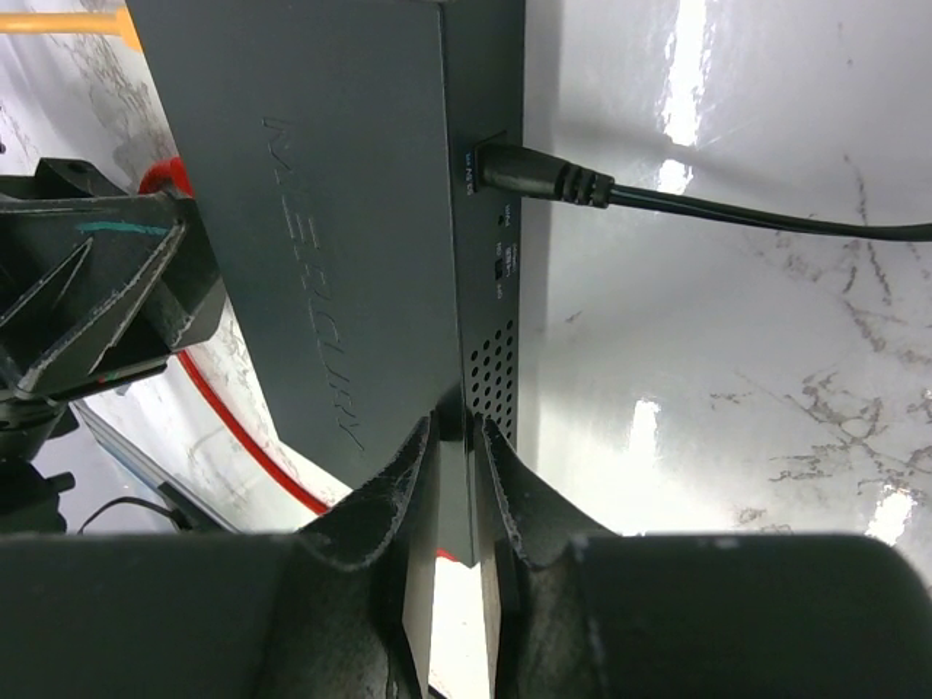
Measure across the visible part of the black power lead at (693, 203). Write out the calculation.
Real size ≈ 6.8 cm
Edge pixels: (479, 163), (882, 240)
Apparent size = √((882 - 479)² + (240 - 163)²) = 410 px
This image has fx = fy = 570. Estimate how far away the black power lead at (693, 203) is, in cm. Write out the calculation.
Depth = focal length · real size / apparent size = 570 · 6.8 / 410 = 9.5 cm
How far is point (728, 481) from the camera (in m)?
0.133
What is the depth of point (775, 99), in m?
0.088
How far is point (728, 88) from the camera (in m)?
0.091
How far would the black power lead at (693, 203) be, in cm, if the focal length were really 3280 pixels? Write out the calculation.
Depth = focal length · real size / apparent size = 3280 · 6.8 / 410 = 54.4 cm
